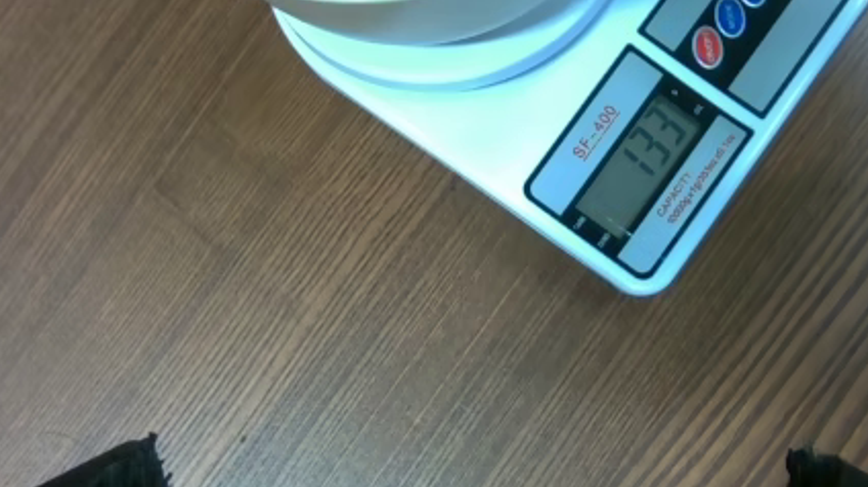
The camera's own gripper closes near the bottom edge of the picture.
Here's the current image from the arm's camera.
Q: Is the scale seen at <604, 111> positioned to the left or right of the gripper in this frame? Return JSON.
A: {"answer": "right"}
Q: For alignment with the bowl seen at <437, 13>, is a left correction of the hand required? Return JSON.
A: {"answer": true}
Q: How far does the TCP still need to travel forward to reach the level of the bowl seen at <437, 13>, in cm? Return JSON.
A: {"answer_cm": 11.7}
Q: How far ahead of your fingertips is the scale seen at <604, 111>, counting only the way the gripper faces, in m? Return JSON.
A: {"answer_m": 0.166}
